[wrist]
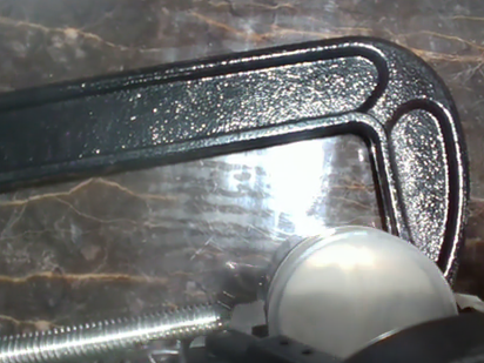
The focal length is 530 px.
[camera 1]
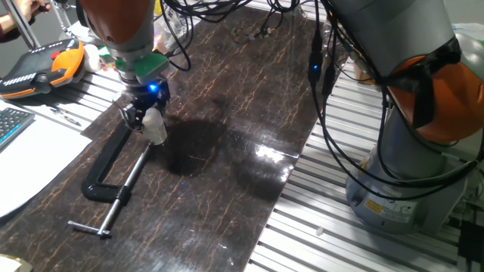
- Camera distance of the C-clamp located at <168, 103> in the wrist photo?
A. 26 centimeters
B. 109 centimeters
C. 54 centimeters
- A. 26 centimeters
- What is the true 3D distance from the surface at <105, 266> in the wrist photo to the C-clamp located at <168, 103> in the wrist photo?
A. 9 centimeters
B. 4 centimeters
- A. 9 centimeters
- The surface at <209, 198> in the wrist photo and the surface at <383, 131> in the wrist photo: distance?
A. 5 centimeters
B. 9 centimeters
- B. 9 centimeters
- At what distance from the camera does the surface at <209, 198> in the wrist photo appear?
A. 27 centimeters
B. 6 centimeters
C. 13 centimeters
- A. 27 centimeters
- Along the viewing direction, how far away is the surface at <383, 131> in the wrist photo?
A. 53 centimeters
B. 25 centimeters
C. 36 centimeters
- B. 25 centimeters
